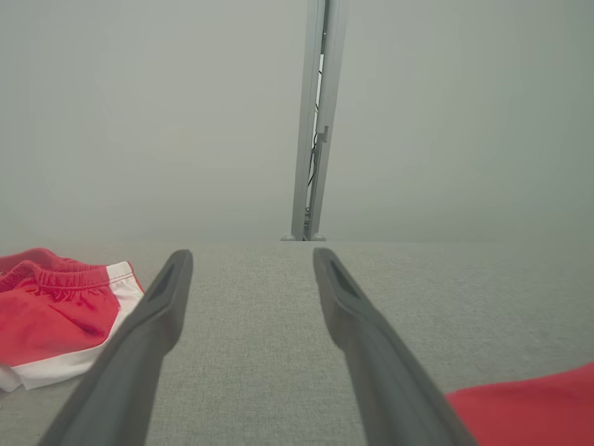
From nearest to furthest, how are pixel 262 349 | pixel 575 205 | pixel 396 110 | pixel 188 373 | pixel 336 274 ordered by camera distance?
pixel 336 274 < pixel 188 373 < pixel 262 349 < pixel 396 110 < pixel 575 205

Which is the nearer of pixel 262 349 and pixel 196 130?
pixel 262 349

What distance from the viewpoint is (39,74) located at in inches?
21.24

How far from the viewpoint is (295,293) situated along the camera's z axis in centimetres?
32.5

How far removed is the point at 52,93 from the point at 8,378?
1.982ft

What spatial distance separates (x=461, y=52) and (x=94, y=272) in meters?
0.740

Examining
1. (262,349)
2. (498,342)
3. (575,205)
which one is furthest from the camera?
(575,205)

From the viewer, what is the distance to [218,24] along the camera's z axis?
0.558 metres

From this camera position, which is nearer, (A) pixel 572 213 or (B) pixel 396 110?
(B) pixel 396 110

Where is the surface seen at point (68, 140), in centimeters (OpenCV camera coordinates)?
(-48.9, -18.0, 59.7)

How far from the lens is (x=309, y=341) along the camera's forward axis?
26.1 cm

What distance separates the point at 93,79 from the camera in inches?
22.03

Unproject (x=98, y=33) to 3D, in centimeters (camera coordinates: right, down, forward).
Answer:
(-37.1, -35.9, 53.1)

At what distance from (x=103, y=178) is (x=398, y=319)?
2.167 feet

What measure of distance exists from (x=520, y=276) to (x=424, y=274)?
0.408ft

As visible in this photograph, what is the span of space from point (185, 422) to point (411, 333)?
204mm

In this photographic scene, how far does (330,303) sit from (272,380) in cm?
17.0

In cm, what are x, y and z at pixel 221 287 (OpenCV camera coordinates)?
(-8.3, 7.1, 32.3)

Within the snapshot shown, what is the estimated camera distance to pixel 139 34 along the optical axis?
0.543m

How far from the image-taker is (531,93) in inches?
27.05

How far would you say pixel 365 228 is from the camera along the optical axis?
2.559 feet

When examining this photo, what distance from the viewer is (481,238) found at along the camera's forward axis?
0.827 meters

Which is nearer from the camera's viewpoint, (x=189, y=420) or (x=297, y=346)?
(x=189, y=420)
